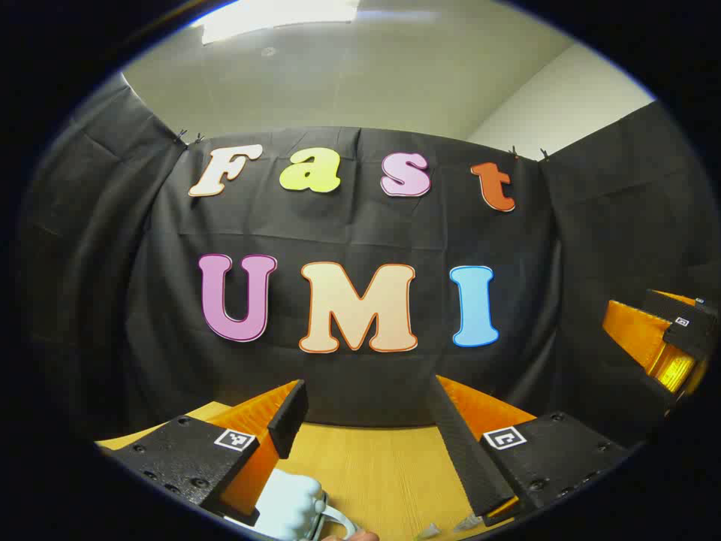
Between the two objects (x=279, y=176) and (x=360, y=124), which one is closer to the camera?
(x=279, y=176)

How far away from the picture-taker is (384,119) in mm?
1966

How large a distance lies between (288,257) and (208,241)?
1.048 feet

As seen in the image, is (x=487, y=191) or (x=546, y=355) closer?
(x=546, y=355)

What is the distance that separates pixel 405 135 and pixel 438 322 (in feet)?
2.790

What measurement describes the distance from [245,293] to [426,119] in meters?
2.308

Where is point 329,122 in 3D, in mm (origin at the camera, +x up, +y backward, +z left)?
(1768, -2076, 344)

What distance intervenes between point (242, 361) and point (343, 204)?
66.9 cm

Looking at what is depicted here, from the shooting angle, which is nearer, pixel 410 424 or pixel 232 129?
pixel 410 424

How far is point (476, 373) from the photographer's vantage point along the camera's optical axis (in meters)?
0.640

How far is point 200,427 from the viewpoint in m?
0.062

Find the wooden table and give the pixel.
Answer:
(377, 473)

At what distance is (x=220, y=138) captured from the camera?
852 mm

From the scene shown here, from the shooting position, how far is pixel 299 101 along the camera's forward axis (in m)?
1.695

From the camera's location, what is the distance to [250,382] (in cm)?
64.4

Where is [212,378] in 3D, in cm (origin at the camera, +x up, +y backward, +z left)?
(-42.4, -64.7, 52.4)

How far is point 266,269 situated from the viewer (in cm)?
67.5

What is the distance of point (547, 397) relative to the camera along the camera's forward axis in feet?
1.931
